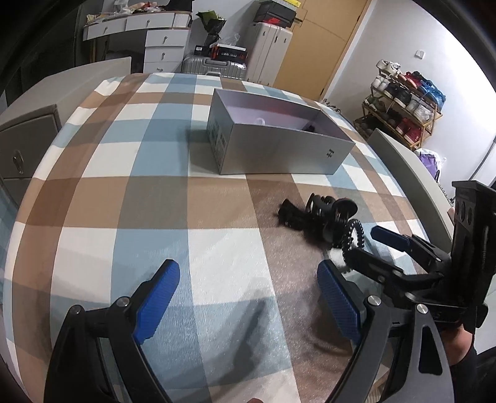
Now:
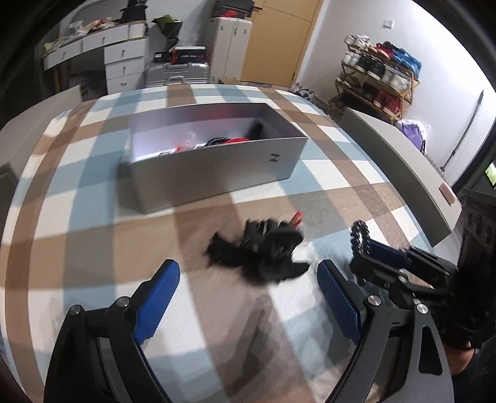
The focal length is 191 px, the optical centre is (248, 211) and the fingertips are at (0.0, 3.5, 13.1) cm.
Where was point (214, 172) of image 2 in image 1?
[283, 154]
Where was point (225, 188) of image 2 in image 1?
[288, 170]
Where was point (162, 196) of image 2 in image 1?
[238, 162]
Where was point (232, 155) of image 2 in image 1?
[301, 142]
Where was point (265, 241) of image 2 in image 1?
[331, 208]
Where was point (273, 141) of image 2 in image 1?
[332, 140]
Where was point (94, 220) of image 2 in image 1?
[162, 170]
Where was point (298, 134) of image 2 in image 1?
[348, 139]
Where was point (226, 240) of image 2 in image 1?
[295, 206]
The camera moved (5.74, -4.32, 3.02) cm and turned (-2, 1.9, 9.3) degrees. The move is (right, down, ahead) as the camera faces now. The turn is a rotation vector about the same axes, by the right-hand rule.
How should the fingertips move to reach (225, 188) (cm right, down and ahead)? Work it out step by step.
Same point in image 1: (288, 170)
Lens distortion: small
Corrected for the turn = (288, 170) rotated by (2, -1.9, -9.3) degrees = (274, 158)
Disparity in x = 274 - 225 = 49 px
Pixels from centre = 274 - 248 = 26 px
Depth = (focal length · move right - pixels from centre · move ahead) / disparity = (191 · 5.74 - 26 · 3.02) / 49 = (1096.34 - 78.52) / 49 = 1017.82 / 49 = 20.8 cm
Right of the camera = (x - centre x) · depth / focal length = (225 - 248) · 20.8 / 191 = -2.5 cm
Down from the camera = (y - centre y) · depth / focal length = (188 - 211) · 20.8 / 191 = -2.5 cm
Offset = (right, down, depth) - fingertips = (-2.5, -2.5, 20.8) - (0.0, 3.5, 13.1) = (-2.5, -6.0, 7.7) cm
Would the fingertips close on that exact spot? no
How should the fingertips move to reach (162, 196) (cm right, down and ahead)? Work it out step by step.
Same point in image 1: (238, 162)
Lens distortion: too large to triangulate
Estimated depth ≈ 16.3 cm
Right of the camera ≈ -7.9 cm
Down from the camera ≈ -1.4 cm
Offset = (right, down, depth) - fingertips = (-7.9, -1.4, 16.3) - (0.0, 3.5, 13.1) = (-7.9, -4.9, 3.2) cm
Would the fingertips close on that exact spot? no
